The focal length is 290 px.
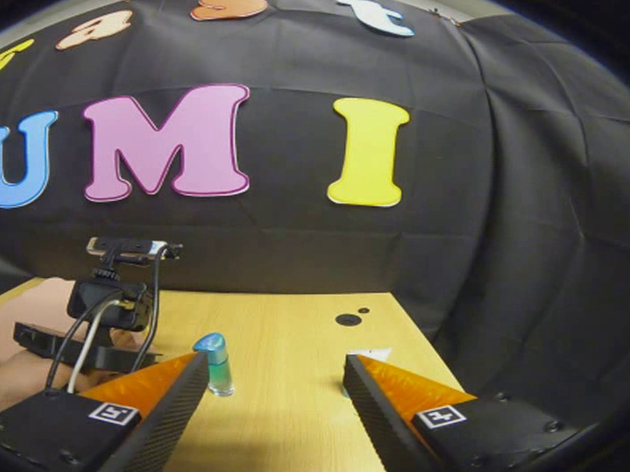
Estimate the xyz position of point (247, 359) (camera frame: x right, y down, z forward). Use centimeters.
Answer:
(-10.8, 23.4, 41.9)

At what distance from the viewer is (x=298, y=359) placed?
43.6 centimetres

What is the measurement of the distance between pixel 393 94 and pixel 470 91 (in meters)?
0.261

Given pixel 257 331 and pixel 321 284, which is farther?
pixel 321 284

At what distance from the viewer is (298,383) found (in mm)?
373

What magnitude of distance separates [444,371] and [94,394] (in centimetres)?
51.3

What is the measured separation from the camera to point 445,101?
56.5 cm

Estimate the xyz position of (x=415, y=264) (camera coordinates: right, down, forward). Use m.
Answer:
(0.261, 0.080, 0.689)

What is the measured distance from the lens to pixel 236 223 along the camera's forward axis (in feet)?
1.835

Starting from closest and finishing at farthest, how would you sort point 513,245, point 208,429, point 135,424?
point 135,424
point 208,429
point 513,245

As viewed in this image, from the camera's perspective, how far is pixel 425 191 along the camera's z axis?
622 mm

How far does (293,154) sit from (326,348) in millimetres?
422

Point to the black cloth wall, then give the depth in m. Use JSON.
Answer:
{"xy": [503, 238], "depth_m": 0.649}

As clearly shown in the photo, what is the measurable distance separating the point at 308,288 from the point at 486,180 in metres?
0.584

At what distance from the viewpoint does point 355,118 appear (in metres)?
0.536

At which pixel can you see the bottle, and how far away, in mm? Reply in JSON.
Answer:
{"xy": [216, 364], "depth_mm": 299}

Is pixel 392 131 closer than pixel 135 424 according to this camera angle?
No

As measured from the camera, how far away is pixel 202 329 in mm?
485

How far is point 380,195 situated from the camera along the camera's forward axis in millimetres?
602

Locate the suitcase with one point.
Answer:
[13,322]
